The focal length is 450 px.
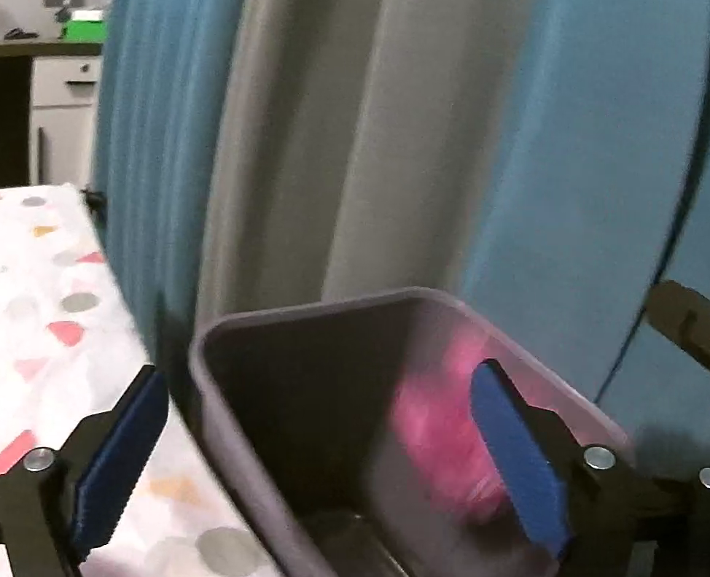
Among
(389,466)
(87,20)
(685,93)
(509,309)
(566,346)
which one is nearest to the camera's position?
(685,93)

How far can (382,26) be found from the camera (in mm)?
293

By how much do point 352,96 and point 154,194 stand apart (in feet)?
1.322

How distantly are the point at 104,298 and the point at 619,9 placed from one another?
422 millimetres

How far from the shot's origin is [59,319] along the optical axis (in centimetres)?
26.9

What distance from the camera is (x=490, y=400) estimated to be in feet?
0.356

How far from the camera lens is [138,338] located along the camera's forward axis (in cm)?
28.1

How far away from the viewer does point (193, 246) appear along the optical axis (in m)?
0.518

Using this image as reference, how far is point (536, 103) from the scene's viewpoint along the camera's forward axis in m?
0.274

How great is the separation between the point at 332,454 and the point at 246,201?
246mm

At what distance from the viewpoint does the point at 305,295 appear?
445mm

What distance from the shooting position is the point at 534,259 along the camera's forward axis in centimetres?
30.2

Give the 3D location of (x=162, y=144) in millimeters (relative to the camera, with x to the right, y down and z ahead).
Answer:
(-276, -206, 573)

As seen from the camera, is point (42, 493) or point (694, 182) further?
point (694, 182)

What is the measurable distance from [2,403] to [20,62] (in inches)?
45.35

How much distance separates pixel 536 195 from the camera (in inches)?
11.42

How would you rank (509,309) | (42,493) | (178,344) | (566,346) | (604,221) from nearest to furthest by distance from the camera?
1. (42,493)
2. (604,221)
3. (566,346)
4. (509,309)
5. (178,344)

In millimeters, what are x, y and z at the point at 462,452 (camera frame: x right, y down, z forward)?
(90, 136, 345)

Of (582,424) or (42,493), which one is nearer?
(42,493)

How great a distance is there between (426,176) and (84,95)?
1.113m

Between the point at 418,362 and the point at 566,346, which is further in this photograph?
the point at 418,362

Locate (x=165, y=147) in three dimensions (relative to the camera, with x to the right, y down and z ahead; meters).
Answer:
(-0.249, -0.184, 0.528)

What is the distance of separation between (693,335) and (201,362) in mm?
218
